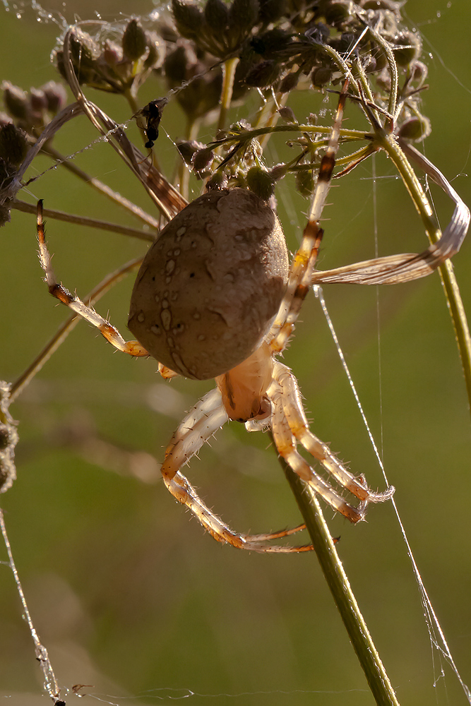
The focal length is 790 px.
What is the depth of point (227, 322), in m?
0.06
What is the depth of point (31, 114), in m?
0.07
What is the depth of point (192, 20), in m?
0.06
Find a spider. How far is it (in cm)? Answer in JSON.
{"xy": [231, 335], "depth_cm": 5.5}
